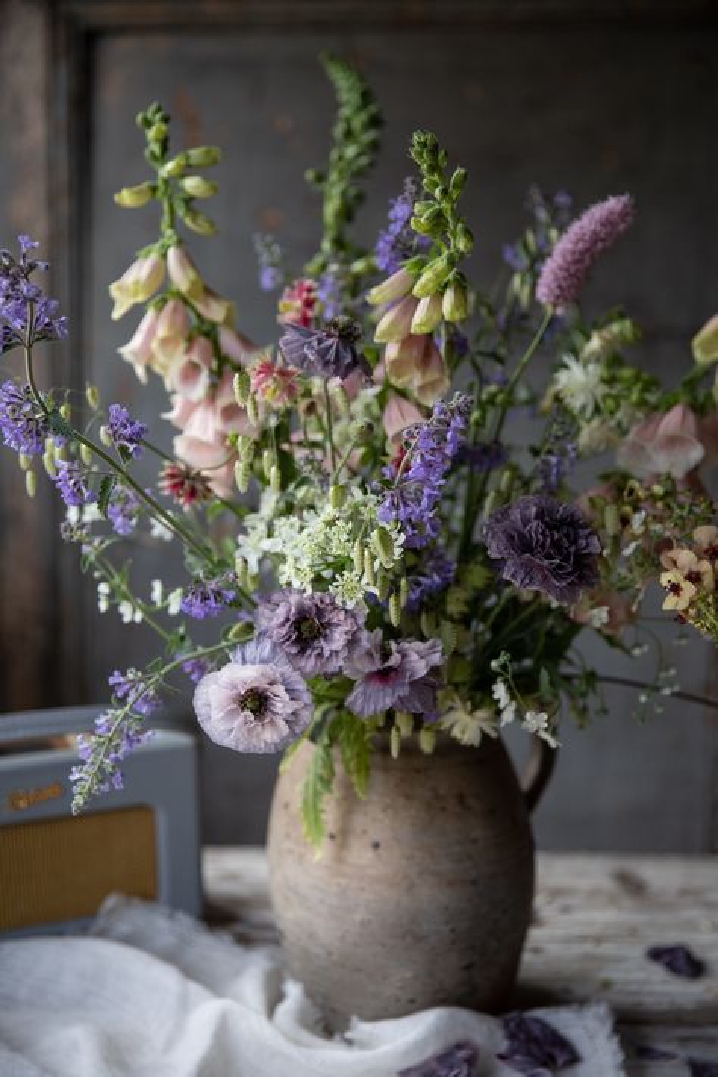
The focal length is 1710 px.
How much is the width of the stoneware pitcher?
20.7 cm
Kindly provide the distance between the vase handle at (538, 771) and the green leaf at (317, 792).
18.8 cm
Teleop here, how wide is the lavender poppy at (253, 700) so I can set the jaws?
6.5 cm
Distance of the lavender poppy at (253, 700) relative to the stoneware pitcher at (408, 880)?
22.4 cm
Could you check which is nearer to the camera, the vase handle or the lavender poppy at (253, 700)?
the lavender poppy
